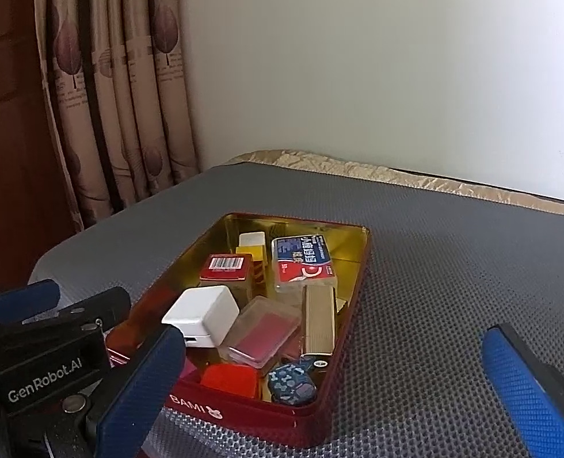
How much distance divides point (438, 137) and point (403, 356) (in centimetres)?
42.5

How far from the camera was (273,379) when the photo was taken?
239mm

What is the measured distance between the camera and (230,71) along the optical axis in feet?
2.626

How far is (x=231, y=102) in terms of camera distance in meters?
0.842

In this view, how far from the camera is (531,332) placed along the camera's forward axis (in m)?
0.284

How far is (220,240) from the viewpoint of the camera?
0.420m

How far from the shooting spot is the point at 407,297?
36.2cm

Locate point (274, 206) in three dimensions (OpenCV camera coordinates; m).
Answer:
(-0.012, -0.038, 0.585)

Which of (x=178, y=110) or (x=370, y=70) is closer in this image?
(x=370, y=70)

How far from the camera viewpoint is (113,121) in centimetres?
81.4

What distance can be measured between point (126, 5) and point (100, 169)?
43.8 centimetres

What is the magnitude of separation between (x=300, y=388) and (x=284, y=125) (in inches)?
25.34

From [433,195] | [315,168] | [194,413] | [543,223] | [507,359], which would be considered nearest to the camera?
[507,359]

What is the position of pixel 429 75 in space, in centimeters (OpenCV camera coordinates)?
(24.5, -26.6, 52.2)

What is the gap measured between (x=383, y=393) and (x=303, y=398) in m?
0.081

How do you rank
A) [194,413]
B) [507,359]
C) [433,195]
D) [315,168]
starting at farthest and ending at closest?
[315,168] > [433,195] > [194,413] > [507,359]

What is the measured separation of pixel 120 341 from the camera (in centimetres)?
27.8

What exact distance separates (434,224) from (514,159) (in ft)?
0.636

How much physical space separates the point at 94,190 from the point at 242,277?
692 millimetres

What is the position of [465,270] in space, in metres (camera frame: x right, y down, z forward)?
(0.225, 0.052, 0.390)

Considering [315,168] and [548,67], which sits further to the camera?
[315,168]

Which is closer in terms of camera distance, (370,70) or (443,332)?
(443,332)

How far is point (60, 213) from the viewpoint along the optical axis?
0.835 m
